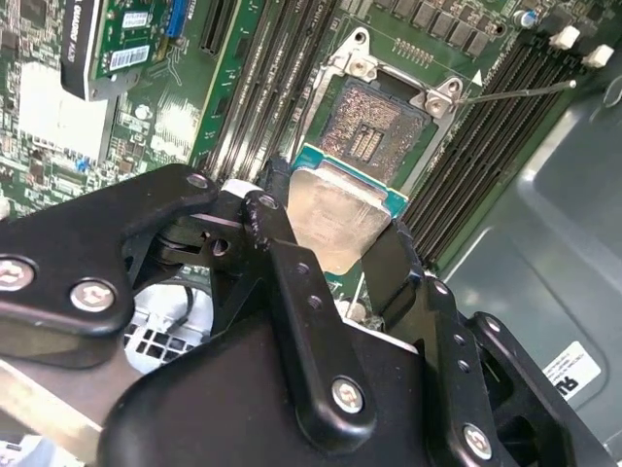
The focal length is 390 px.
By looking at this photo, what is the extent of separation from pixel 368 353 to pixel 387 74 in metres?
0.162

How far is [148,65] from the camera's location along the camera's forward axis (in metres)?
0.179

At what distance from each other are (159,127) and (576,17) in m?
0.223

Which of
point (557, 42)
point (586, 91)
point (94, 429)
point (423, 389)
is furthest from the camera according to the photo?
point (586, 91)

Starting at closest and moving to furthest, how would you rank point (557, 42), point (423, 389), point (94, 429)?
point (94, 429) → point (423, 389) → point (557, 42)

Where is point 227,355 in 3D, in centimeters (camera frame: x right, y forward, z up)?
(-1.4, 6.5, -2.1)

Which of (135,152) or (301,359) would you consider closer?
(301,359)

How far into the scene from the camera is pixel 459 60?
19.7 centimetres

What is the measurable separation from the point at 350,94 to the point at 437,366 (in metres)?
0.159

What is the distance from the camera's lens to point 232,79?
0.632ft

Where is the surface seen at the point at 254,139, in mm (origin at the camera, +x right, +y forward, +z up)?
(-31, 218, 52)

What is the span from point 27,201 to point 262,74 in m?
0.174

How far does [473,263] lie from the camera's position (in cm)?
23.9

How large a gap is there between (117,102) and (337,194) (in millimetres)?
149

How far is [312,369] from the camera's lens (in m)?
0.063

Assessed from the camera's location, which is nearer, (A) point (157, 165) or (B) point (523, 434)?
(B) point (523, 434)

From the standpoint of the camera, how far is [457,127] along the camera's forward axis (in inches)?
8.44

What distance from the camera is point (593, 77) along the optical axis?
0.653 ft

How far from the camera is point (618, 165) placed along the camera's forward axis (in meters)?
0.171

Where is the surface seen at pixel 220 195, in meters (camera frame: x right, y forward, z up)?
(-0.026, 0.114, 0.011)

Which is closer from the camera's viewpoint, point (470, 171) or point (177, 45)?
point (177, 45)

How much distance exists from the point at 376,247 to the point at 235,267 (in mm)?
64

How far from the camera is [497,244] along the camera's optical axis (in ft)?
0.738
